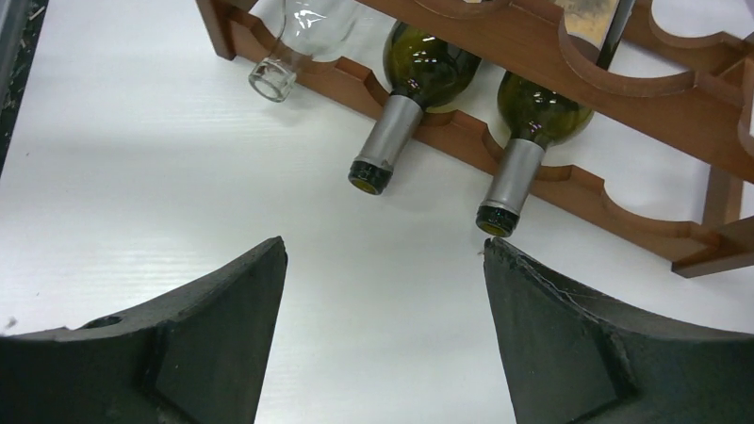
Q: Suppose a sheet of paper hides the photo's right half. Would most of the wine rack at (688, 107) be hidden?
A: Yes
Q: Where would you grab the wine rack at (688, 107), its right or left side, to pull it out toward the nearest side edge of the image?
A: Right
